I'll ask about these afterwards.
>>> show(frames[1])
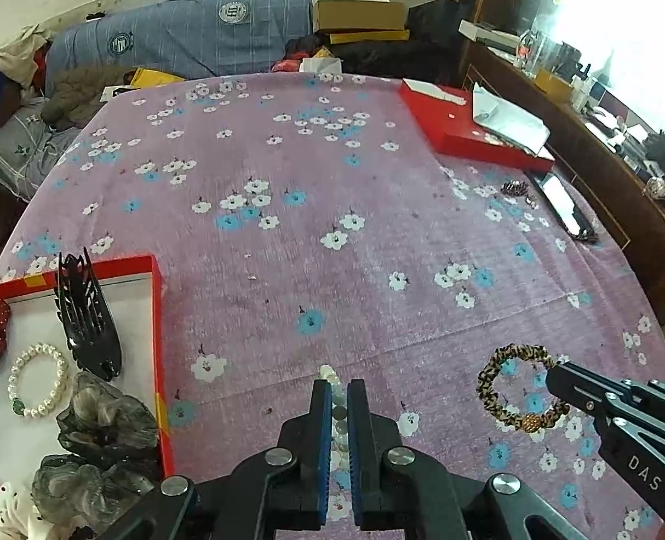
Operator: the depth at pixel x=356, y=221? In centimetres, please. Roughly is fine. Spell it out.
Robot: Thirty-five centimetres.
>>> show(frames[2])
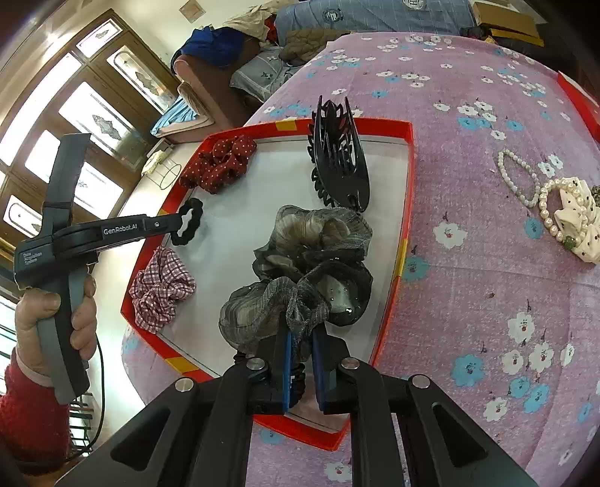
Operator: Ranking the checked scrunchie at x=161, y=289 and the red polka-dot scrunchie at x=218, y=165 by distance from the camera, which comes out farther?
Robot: The red polka-dot scrunchie.
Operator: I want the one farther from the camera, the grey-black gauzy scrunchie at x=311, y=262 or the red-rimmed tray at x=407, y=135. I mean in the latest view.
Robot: The red-rimmed tray.
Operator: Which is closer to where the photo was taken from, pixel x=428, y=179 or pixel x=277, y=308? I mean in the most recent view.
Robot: Pixel x=277, y=308.
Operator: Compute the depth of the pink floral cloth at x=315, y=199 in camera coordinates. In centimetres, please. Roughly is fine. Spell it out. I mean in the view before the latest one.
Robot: Thirty-seven centimetres.
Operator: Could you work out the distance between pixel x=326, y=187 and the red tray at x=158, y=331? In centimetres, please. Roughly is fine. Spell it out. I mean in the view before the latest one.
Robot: Twenty-four centimetres.
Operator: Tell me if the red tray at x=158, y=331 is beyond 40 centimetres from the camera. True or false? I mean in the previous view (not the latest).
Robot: False.
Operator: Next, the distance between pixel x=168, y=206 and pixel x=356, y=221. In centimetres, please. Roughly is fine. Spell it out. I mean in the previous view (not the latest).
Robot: Twenty-one centimetres.
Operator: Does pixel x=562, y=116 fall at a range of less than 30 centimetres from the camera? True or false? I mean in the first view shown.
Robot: False.
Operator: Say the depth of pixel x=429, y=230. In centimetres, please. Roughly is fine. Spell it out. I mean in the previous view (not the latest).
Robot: Thirty-six centimetres.
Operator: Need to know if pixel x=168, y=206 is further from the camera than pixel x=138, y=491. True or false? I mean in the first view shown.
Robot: True.
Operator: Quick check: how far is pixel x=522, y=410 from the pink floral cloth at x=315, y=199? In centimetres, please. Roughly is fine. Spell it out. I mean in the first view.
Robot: Thirty centimetres.
